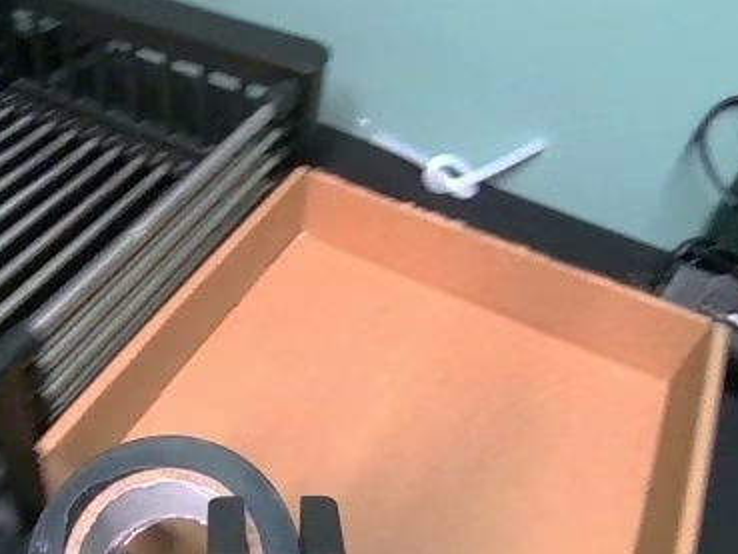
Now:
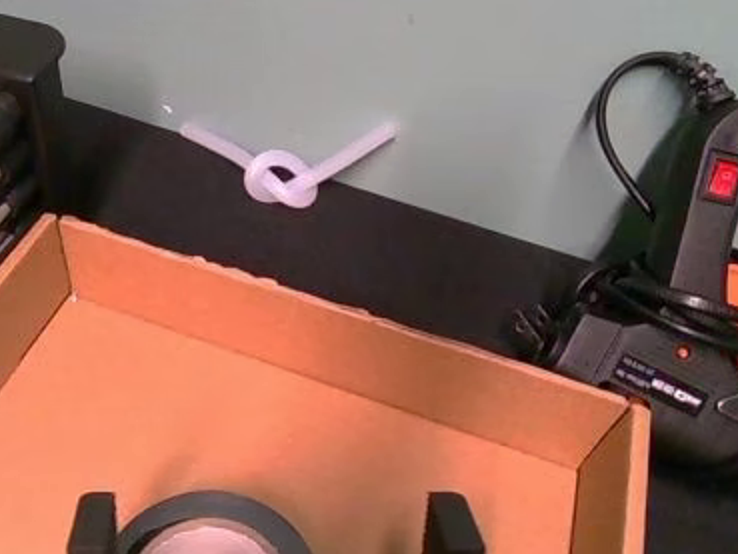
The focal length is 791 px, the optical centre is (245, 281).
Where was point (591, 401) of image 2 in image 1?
[684, 322]
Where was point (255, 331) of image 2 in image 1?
[437, 264]
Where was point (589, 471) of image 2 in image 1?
[678, 379]
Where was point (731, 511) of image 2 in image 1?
out of view
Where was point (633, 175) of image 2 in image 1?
[725, 184]
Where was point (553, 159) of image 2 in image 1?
[663, 172]
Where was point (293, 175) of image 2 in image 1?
[460, 173]
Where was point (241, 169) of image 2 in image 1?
[418, 168]
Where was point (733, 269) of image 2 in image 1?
out of view
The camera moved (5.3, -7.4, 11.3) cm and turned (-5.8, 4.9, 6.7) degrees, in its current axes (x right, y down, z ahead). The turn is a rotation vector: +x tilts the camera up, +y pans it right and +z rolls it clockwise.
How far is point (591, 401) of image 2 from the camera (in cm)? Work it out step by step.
In image 1: (684, 322)
Lens distortion: small
Corrected for the turn = (684, 322) rotated by (5.8, -4.9, -6.7) degrees = (598, 196)
Disparity in y = 196 - 401 = -205 px
Pixels from centre = 196 - 281 = -85 px
Depth = (focal length * move down - pixels from centre * move ahead) / disparity = (791 * (-7.4) - (-85) * 11.3) / (-205) = (-5853.4 - (-960.5)) / (-205) = -4892.9 / (-205) = 23.9 cm
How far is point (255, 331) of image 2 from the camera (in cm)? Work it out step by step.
In image 1: (437, 264)
Lens distortion: small
Corrected for the turn = (437, 264) rotated by (5.8, -4.9, -6.7) degrees = (360, 166)
Disparity in y = 166 - 331 = -165 px
Pixels from centre = 166 - 281 = -115 px
Depth = (focal length * move down - pixels from centre * move ahead) / disparity = (791 * (-7.4) - (-115) * 11.3) / (-165) = (-5853.4 - (-1299.5)) / (-165) = -4553.9 / (-165) = 27.6 cm
